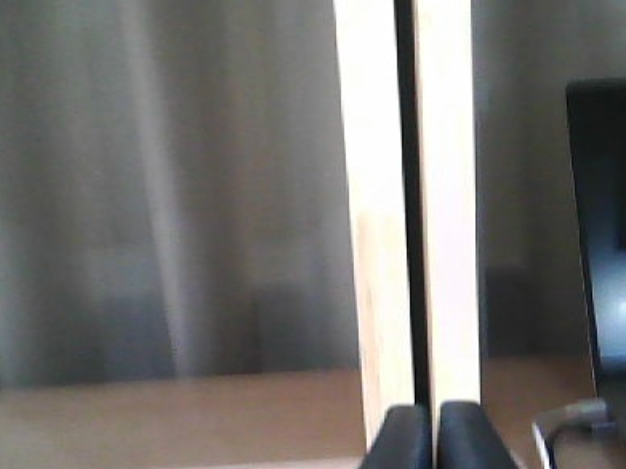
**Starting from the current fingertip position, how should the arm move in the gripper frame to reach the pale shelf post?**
1.0 cm right; 0.9 cm up; 16.0 cm forward.

